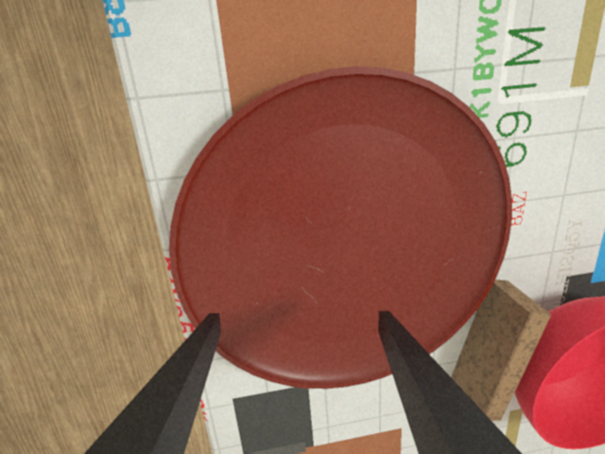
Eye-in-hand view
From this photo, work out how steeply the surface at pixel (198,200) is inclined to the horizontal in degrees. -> 24
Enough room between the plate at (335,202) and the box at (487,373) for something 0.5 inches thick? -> No.
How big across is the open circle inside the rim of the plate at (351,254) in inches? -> 6.3
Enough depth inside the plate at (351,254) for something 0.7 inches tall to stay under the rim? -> No.
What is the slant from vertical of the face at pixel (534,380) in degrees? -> 2
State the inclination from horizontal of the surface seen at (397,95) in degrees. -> 23
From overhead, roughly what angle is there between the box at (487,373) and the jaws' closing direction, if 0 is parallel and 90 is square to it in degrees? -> 80
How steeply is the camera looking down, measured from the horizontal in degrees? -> 65
